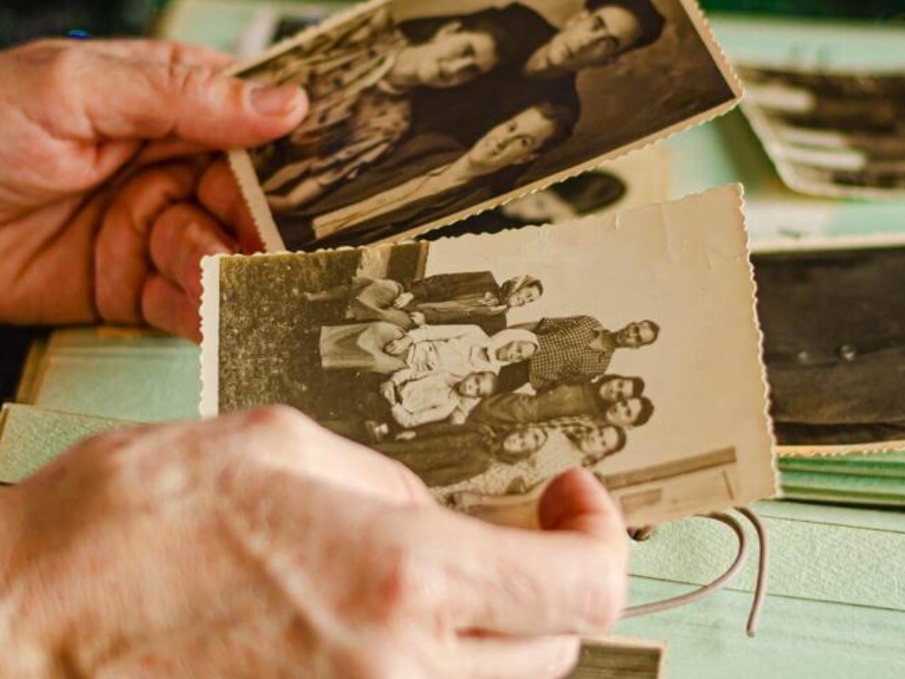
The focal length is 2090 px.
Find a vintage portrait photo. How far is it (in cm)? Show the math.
Pixel: (517, 357)
Opposite edges: (206, 336), (759, 374)
Span in pixels = sqrt((759 - 206)**2 + (374 - 336)**2) = 554 px
Real span ~ 12.5 cm
Depth = focal length * real span / span in pixels = 2090 * 12.5 / 554 = 47.2 cm
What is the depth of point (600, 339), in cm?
47.0
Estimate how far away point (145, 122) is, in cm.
54.3
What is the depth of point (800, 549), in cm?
47.3
